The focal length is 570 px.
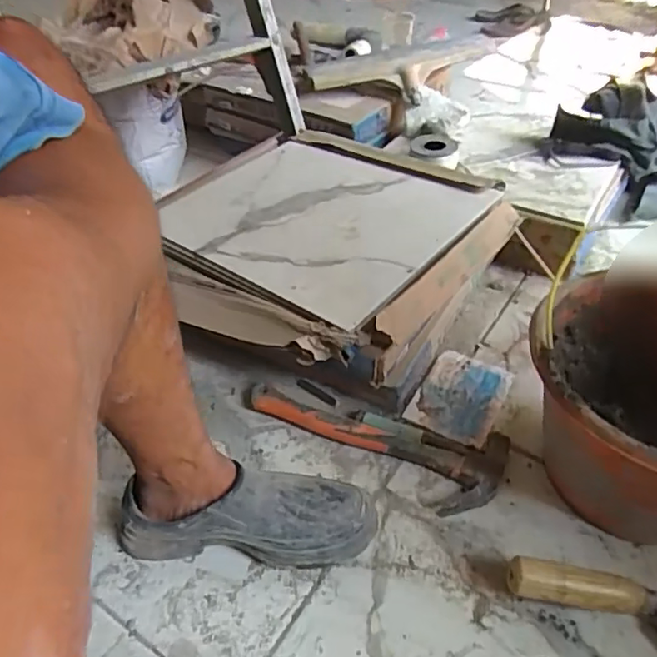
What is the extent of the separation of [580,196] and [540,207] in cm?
8.0

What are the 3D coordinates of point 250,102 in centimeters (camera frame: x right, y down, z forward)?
(-17.1, -49.8, 123.8)

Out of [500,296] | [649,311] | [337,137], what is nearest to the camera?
[649,311]

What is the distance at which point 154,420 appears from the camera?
19.89 inches

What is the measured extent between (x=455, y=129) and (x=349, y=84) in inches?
9.50

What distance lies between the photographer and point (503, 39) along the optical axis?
2115 mm

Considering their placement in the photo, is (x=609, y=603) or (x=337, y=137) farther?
(x=337, y=137)

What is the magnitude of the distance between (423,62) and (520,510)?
890 millimetres

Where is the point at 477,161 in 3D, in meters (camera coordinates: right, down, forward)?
(0.278, -0.313, 1.044)

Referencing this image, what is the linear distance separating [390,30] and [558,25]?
3.865 ft

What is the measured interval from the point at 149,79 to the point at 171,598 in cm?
80.6

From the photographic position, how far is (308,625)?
56.3 centimetres

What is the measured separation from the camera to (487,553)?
0.61 metres

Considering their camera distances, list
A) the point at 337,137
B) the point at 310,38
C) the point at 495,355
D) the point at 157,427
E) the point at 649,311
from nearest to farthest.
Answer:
the point at 157,427
the point at 649,311
the point at 495,355
the point at 337,137
the point at 310,38

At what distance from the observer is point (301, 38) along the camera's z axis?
151.5 centimetres

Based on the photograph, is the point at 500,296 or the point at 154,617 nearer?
the point at 154,617

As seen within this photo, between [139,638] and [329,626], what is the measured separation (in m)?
0.18

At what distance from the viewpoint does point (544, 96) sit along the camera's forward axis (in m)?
1.65

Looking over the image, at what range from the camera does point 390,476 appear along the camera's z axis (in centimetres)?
68.7

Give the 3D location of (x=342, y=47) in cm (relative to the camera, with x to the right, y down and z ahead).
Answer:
(3.7, -73.1, 145.6)

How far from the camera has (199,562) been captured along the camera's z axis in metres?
0.61

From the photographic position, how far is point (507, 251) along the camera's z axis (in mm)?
976
